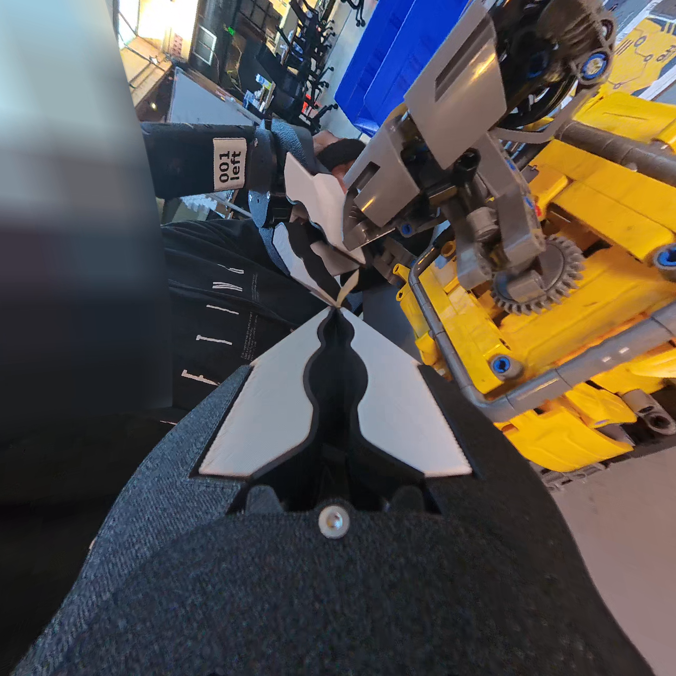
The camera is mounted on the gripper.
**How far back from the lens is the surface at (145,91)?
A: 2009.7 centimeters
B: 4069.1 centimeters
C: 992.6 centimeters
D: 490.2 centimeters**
D

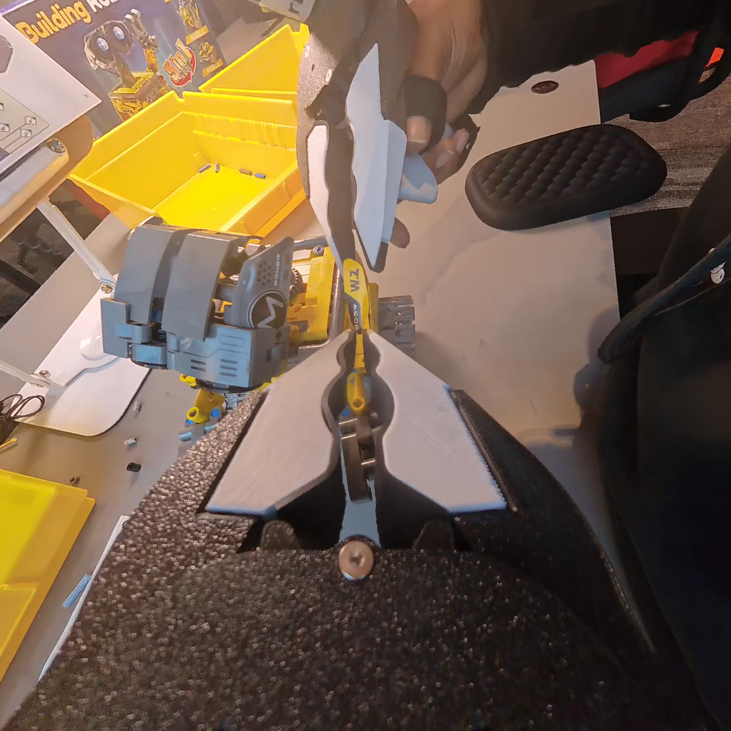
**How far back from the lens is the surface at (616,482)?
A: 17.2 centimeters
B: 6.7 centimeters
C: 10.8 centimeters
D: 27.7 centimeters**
A

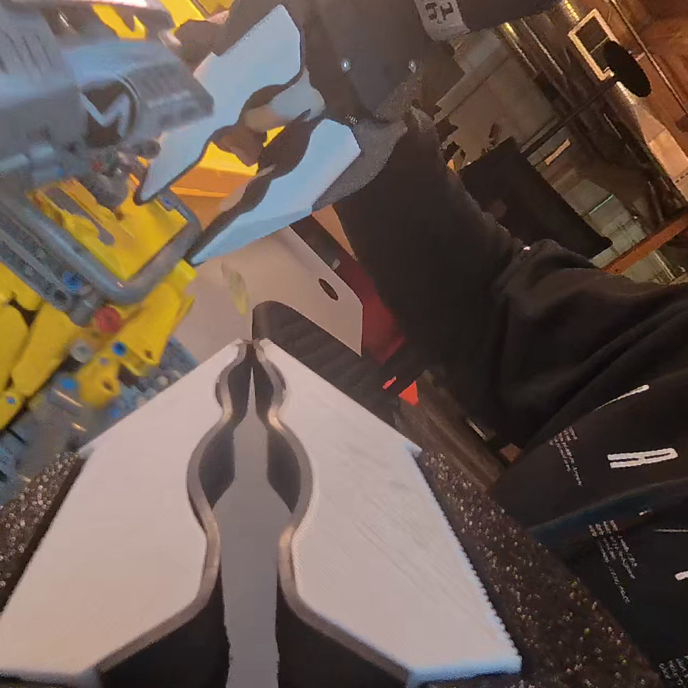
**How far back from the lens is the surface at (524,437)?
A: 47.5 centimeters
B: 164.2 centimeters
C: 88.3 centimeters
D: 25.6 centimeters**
A

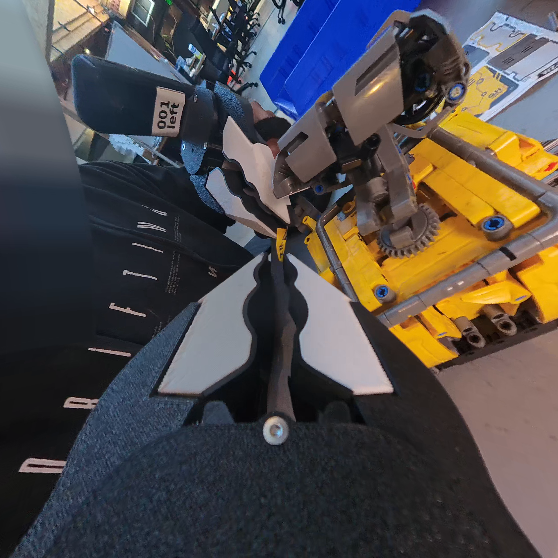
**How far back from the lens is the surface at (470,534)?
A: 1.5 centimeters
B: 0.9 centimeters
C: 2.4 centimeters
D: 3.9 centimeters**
D

